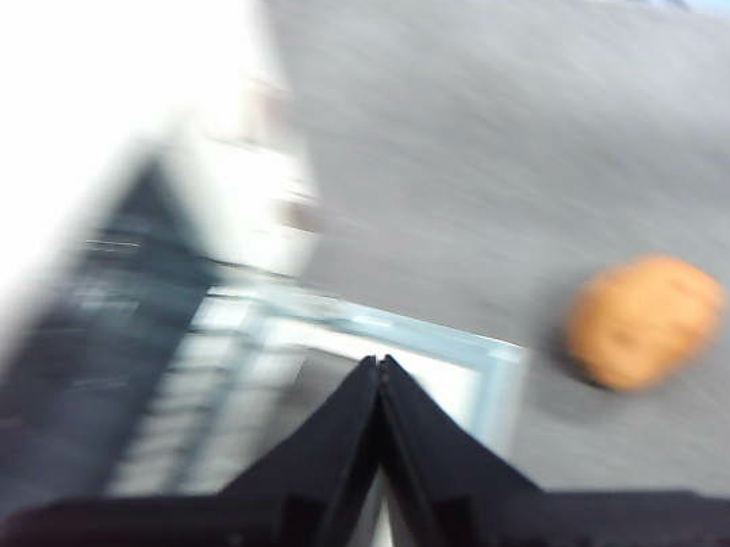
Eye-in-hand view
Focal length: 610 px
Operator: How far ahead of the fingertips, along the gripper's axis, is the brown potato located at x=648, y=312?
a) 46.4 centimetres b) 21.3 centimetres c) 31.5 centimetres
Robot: b
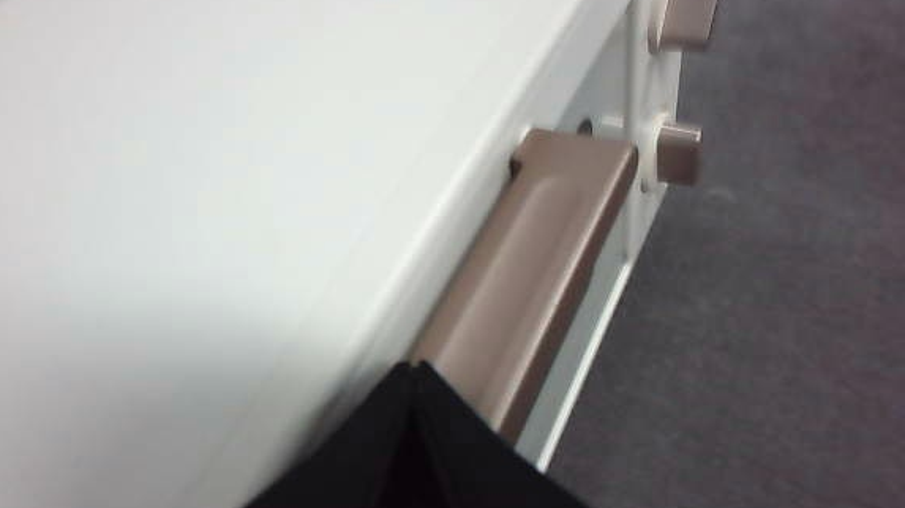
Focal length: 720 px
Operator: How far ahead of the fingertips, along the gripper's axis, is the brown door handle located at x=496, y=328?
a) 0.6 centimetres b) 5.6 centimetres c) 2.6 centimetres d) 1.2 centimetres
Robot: c
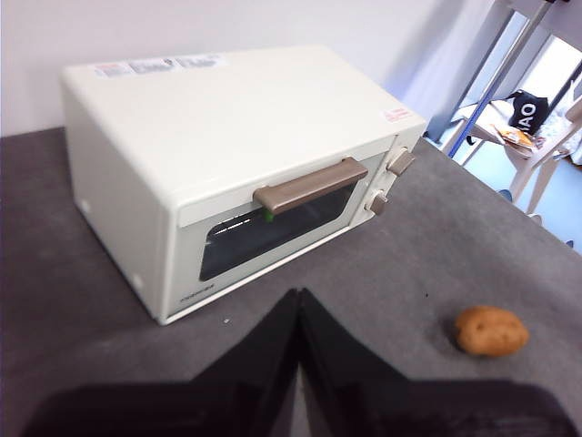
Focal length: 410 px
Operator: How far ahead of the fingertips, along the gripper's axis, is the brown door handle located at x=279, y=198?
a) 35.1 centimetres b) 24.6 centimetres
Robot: b
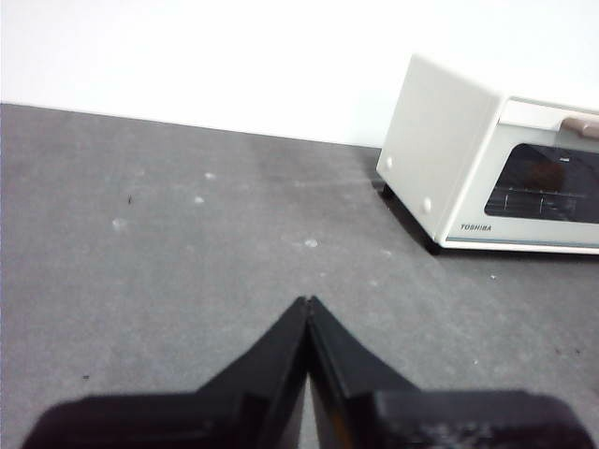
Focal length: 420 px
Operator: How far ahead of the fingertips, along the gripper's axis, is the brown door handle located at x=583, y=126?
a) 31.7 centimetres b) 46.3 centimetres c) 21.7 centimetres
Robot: a
